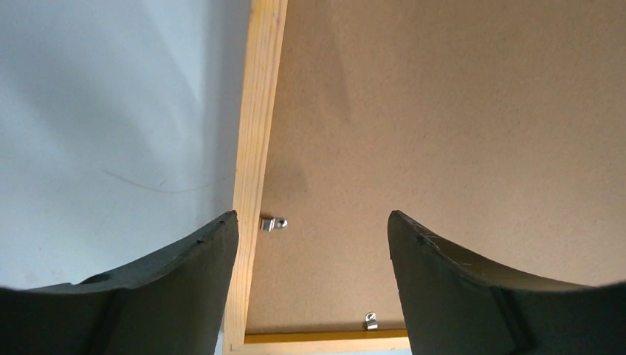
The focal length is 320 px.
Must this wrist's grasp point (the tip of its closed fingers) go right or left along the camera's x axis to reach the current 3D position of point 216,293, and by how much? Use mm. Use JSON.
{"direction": "left", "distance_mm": 35}

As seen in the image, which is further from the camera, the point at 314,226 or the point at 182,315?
the point at 314,226

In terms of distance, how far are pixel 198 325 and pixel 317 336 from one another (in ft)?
0.559

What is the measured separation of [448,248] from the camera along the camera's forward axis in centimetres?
9.7

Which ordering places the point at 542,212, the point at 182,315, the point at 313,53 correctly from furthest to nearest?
the point at 542,212, the point at 313,53, the point at 182,315

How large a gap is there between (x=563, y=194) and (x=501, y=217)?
4.8 centimetres

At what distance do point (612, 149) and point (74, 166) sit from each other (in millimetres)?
333

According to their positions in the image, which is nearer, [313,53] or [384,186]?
[313,53]

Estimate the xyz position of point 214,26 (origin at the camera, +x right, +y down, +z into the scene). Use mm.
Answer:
(-46, -69, 145)

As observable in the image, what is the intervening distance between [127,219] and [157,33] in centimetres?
10.4

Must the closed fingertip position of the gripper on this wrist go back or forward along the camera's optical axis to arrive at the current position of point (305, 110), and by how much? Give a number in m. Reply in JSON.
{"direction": "forward", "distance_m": 0.021}

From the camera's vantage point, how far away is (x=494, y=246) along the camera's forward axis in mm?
243

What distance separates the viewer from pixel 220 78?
0.155 metres

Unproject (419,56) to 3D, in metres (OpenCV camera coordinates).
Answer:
(0.055, -0.064, 0.168)

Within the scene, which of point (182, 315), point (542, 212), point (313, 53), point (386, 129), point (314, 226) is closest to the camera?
point (182, 315)

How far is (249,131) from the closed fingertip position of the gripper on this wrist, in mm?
55

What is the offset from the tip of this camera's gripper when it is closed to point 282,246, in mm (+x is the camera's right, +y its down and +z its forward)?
(-20, 26, 60)

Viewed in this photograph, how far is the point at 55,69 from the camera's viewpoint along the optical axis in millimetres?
141

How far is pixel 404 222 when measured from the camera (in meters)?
0.125

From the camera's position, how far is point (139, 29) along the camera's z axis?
0.458 feet

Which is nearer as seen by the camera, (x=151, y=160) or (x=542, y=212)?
(x=151, y=160)

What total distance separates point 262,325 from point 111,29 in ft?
0.679

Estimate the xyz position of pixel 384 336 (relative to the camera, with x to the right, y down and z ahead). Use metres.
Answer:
(0.056, 0.128, 0.256)

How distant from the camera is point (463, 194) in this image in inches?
8.50

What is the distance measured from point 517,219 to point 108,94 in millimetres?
270

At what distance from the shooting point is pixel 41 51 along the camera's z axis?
137 millimetres

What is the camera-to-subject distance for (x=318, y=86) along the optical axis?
16.6 centimetres
